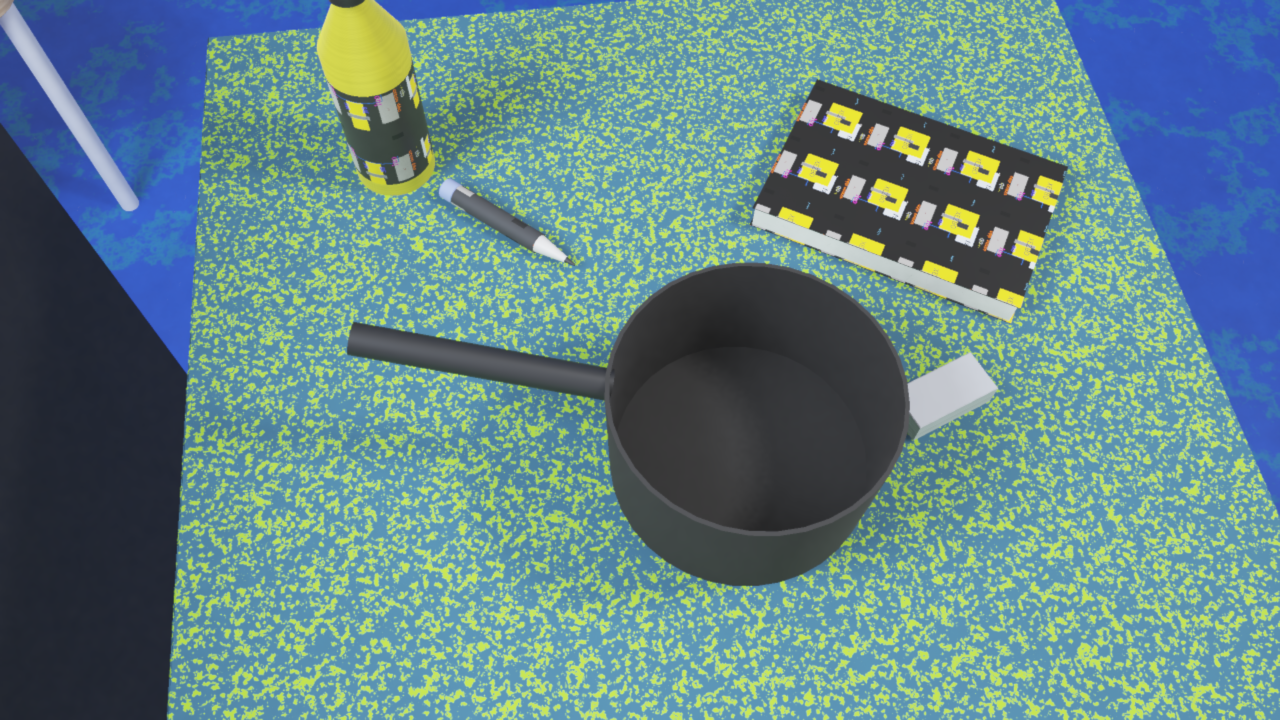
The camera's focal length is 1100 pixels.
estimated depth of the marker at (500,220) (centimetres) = 90.1
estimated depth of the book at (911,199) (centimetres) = 90.9
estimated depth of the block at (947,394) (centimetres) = 82.6
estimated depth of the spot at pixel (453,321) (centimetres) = 87.4
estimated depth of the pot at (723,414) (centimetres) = 83.6
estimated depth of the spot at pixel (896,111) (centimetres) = 95.4
